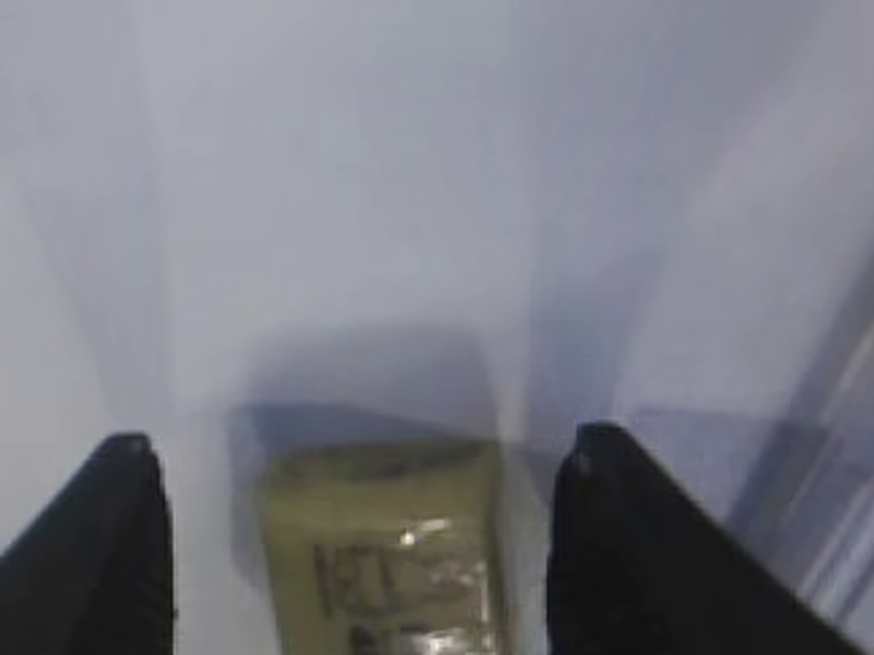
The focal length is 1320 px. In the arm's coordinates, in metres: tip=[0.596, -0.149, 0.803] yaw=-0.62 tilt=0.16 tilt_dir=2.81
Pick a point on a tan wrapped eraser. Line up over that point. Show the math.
Tan wrapped eraser: at (396, 613)
Going straight down, the gripper lands at: (356, 438)
Gap right in the image ≈ 0.004 m
Gap up in the image ≈ -0.013 m
Image right, in the arm's axes = (cos(yaw), sin(yaw)) = (cos(-0.62), sin(-0.62)) = (0.814, -0.581)
Image up, in the arm's axes = (-sin(yaw), cos(yaw)) = (0.581, 0.814)
Move = gap right × image right + gap up × image up = 0.004 × (0.814, -0.581) + (-0.013) × (0.581, 0.814) = (-0.004, -0.013) m
New position = tip + move = (0.596, -0.149) + (-0.004, -0.013) = (0.592, -0.162) m
Length of the move = √((-0.004)² + (-0.013)²) = 0.014 m
Lined up before moving (within 0.02 m)? 0.014 < 0.02, so yes
